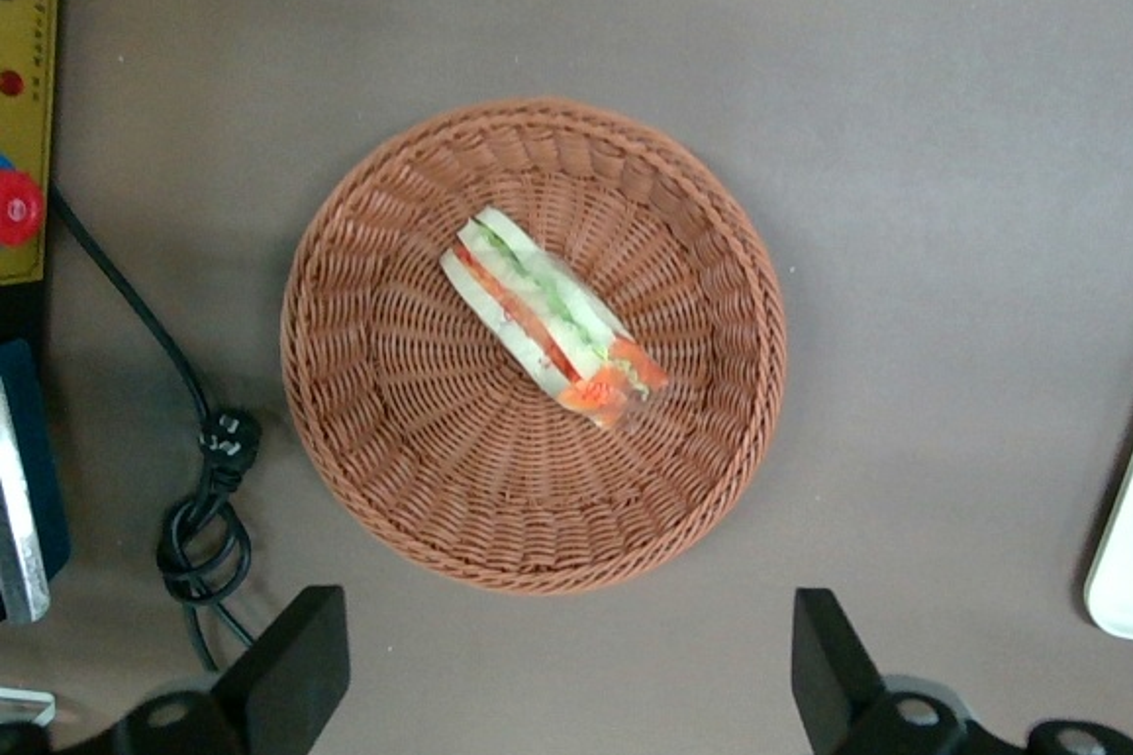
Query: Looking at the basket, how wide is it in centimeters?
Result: 29.2
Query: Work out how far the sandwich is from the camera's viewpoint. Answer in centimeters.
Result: 38.7
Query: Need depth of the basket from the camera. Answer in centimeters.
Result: 47.5
